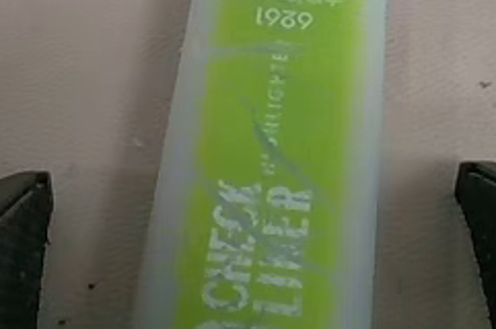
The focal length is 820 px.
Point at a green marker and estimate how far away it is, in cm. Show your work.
Position in the image: (266, 295)
Opposite edges: (144, 267), (372, 277)
Size in pixels = sqrt((372 - 144)^2 + (277 - 267)^2) = 228 px
Real size: about 2.4 cm
Depth = focal length * real size / size in pixels = 820 * 2.4 / 228 = 8.6 cm
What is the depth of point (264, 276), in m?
0.084
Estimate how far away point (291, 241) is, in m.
0.086
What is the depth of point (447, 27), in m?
0.116
